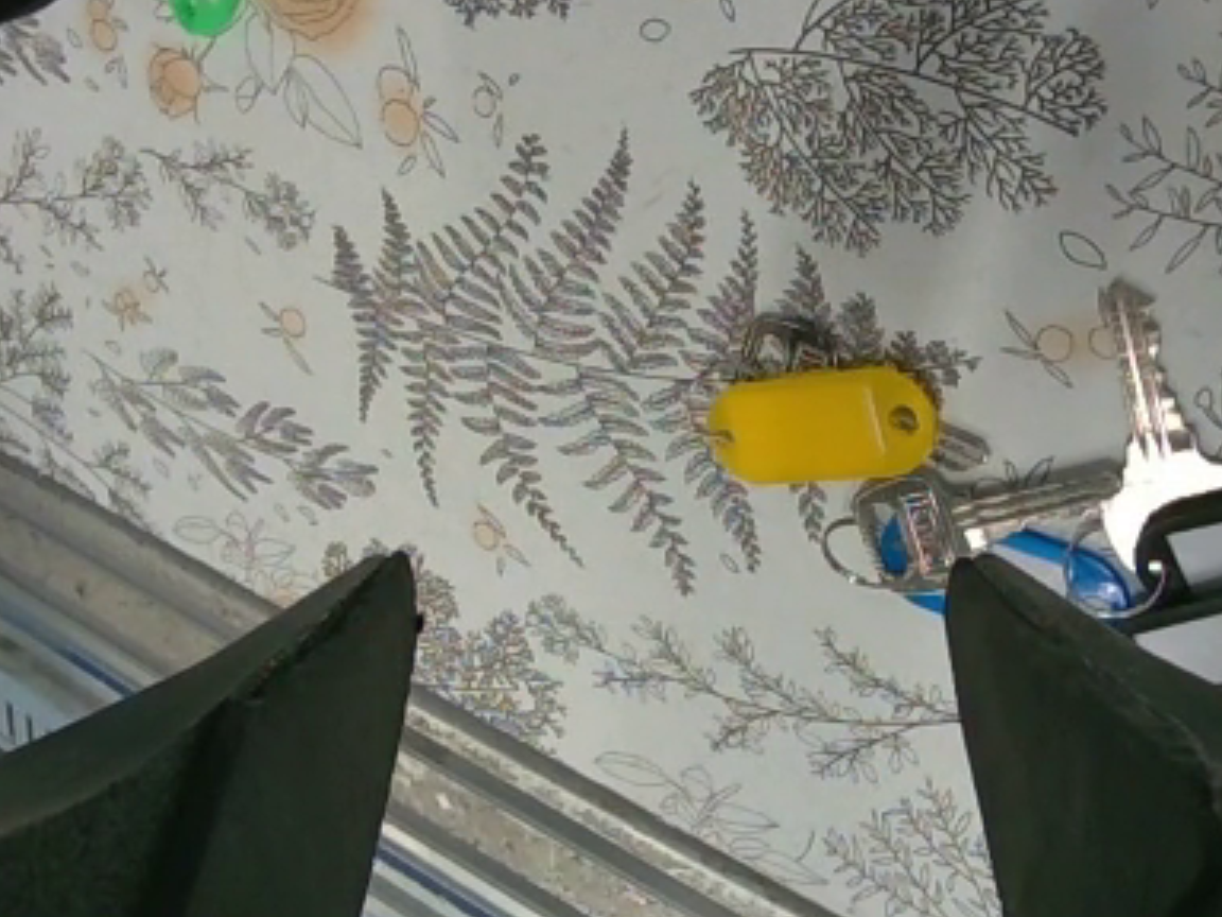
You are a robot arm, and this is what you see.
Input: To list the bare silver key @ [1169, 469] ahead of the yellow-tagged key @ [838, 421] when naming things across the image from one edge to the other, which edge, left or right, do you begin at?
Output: Right
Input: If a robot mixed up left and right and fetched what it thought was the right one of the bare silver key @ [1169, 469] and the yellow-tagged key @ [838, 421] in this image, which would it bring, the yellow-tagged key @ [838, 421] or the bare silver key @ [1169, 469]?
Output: The yellow-tagged key
